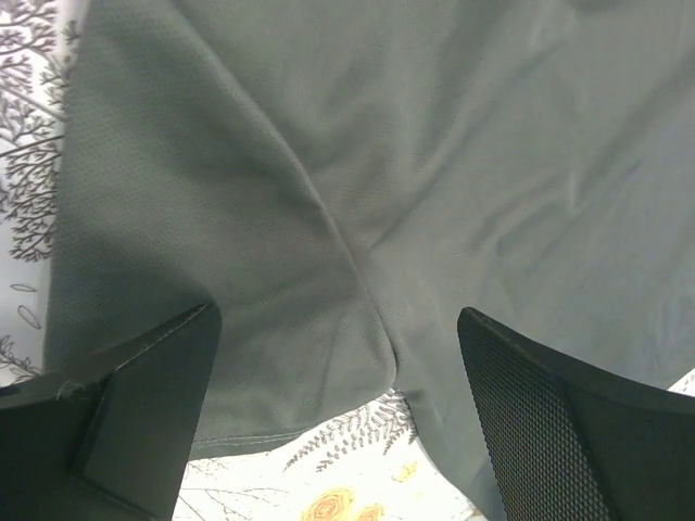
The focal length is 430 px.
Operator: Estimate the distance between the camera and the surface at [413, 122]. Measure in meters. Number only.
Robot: 0.161
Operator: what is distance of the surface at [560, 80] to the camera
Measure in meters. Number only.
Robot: 0.191
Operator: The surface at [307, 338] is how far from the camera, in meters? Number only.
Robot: 0.181
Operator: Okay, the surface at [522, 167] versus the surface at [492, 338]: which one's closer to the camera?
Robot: surface at [492, 338]
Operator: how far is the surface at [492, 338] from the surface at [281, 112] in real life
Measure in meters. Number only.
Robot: 0.093
